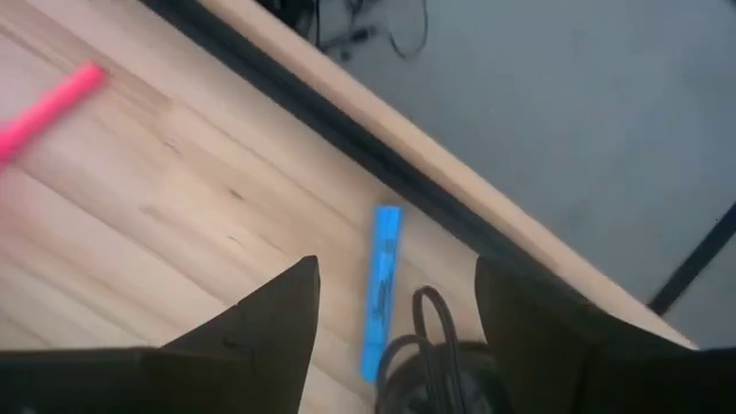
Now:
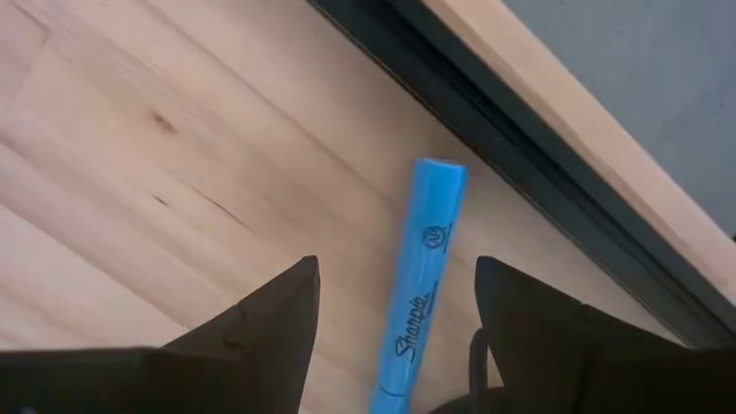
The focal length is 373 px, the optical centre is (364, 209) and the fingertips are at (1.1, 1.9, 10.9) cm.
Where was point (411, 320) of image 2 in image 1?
[379, 297]
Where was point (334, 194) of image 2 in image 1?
[329, 228]
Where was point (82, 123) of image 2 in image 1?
[191, 198]
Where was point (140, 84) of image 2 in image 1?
[225, 175]
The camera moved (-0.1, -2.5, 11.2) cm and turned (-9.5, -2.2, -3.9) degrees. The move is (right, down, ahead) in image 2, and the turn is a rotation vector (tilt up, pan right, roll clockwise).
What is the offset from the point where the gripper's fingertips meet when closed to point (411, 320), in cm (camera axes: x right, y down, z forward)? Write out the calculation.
In image 1: (379, 297)
Lens distortion: small
Corrected for the turn = (379, 297) rotated by (9.5, 2.2, 3.9) degrees = (389, 235)
Parallax in y = 235 − 320 = -85 px
Pixels from centre = 235 − 209 = 26 px
Depth = (focal length × move down − pixels from centre × move ahead) ÷ parallax = (373 × (-2.5) − 26 × 11.2) ÷ (-85) = (-932.5 − 291.2) ÷ (-85) = -1223.7 ÷ (-85) = 14.4 cm
Right of the camera = (x − centre x) × depth ÷ focal length = (411 − 364) × 14.4 ÷ 373 = 1.8 cm
Down from the camera = (y − centre y) × depth ÷ focal length = (320 − 209) × 14.4 ÷ 373 = 4.3 cm
From the fingertips = (right, down, depth) − fingertips = (1.8, 4.3, 14.4) − (1.1, 1.9, 10.9) = (0.7, 2.4, 3.5) cm
Would closing now pinch that exact spot? no
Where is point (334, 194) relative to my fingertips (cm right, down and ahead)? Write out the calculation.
In image 1: (329, 228)
Lens distortion: small
Corrected for the turn = (329, 228) rotated by (9.5, 2.2, 3.9) degrees = (344, 164)
Parallax in y = 164 − 194 = -30 px
Pixels from centre = 164 − 209 = -45 px
Depth = (focal length × move down − pixels from centre × move ahead) ÷ parallax = (373 × (-2.5) − (-45) × 11.2) ÷ (-30) = (-932.5 − (-504)) ÷ (-30) = -428.5 ÷ (-30) = 14.3 cm
Right of the camera = (x − centre x) × depth ÷ focal length = (334 − 364) × 14.3 ÷ 373 = -1.2 cm
Down from the camera = (y − centre y) × depth ÷ focal length = (194 − 209) × 14.3 ÷ 373 = -0.6 cm
From the fingertips = (right, down, depth) − fingertips = (-1.2, -0.6, 14.3) − (1.1, 1.9, 10.9) = (-2.3, -2.5, 3.4) cm
Would closing now pinch that exact spot? no
